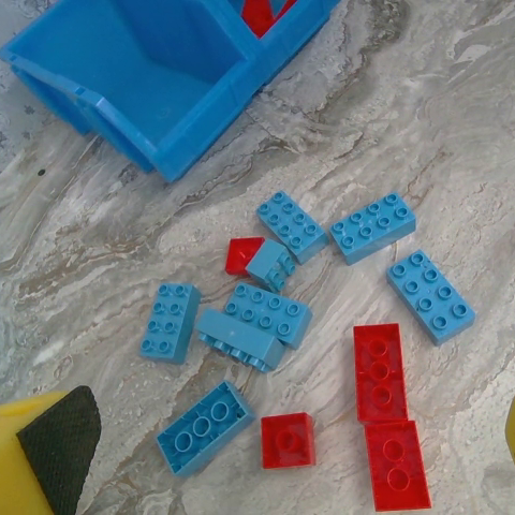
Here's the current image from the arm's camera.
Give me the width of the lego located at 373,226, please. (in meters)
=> 0.03m
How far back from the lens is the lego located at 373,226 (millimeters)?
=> 335mm
